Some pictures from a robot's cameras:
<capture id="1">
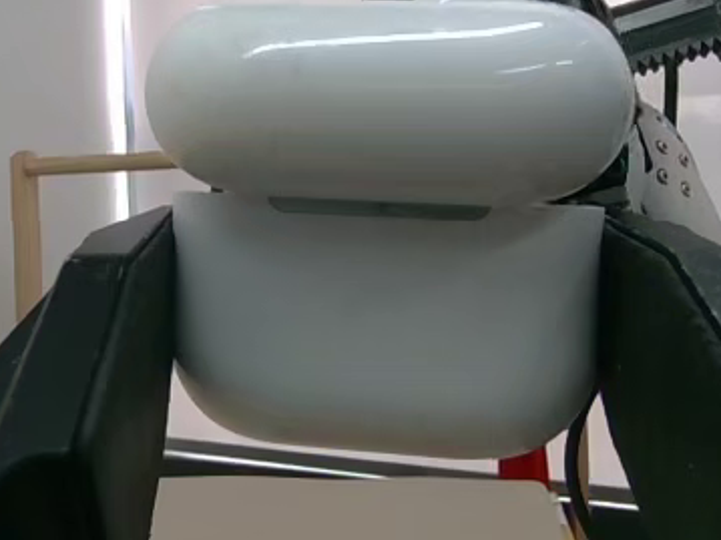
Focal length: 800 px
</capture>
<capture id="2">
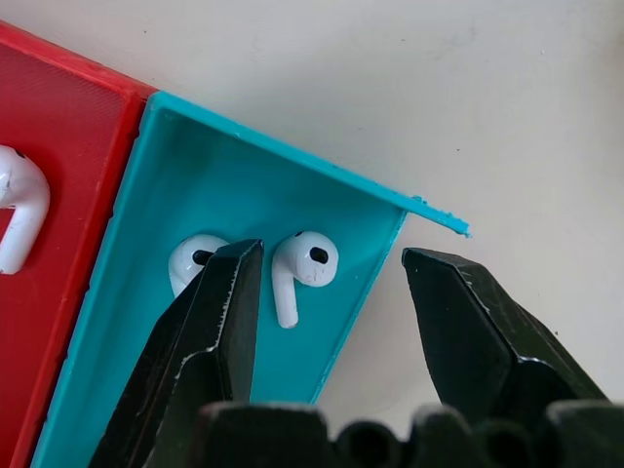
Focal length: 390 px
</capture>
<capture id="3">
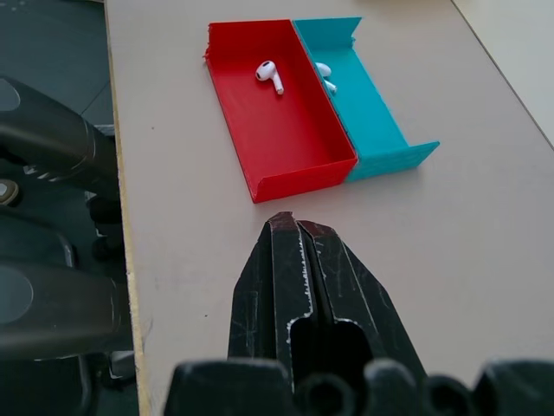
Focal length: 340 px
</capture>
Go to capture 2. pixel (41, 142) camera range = 9 cm
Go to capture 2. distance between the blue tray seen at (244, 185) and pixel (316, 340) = 5 cm
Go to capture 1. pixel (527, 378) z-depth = 9 cm
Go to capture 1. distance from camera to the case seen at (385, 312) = 9 cm
